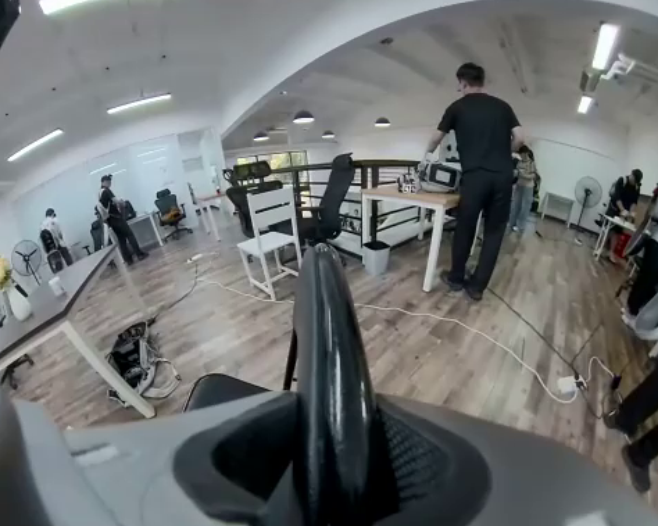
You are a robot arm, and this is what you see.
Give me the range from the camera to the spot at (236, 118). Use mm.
3746
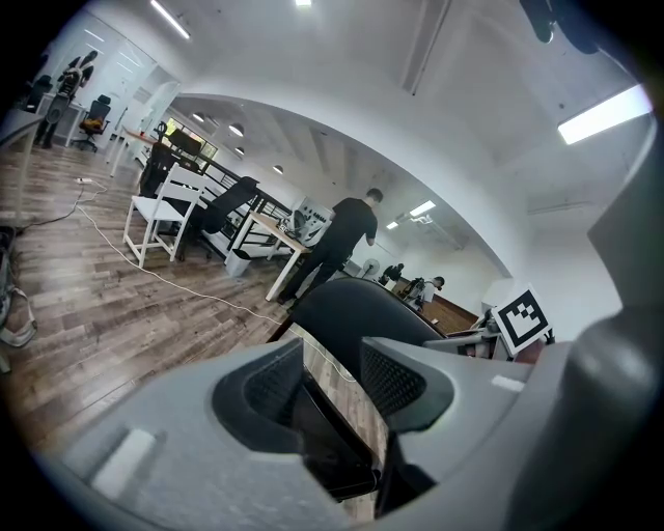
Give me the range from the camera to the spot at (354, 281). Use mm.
336
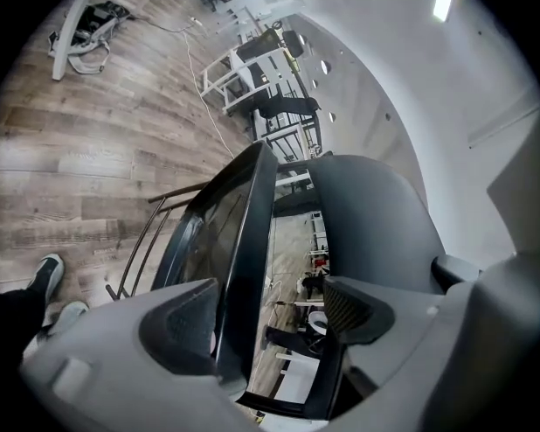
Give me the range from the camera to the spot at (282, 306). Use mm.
1872
